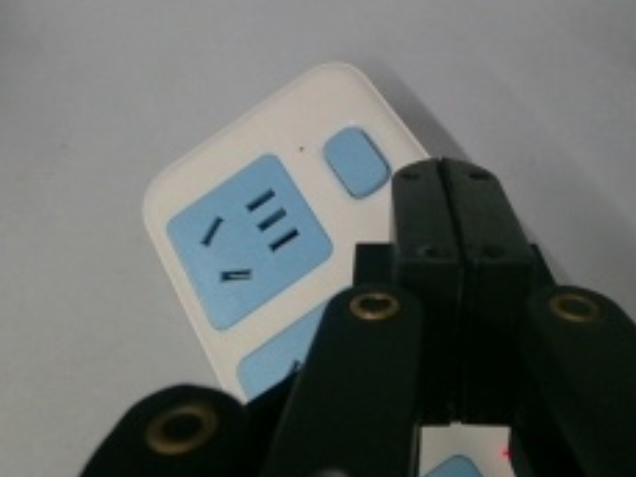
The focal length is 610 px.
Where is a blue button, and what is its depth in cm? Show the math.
Location: (354, 159)
Endpoints: (337, 176), (375, 148)
Size in the image = √((375 - 337)² + (176 - 148)²) = 47 px
Physical size ≈ 1.2 cm
Distance = focal length × physical size / size in the image = 610 × 1.2 / 47 = 15.6 cm
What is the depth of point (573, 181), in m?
0.167
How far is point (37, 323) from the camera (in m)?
0.188
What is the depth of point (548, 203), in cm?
16.6
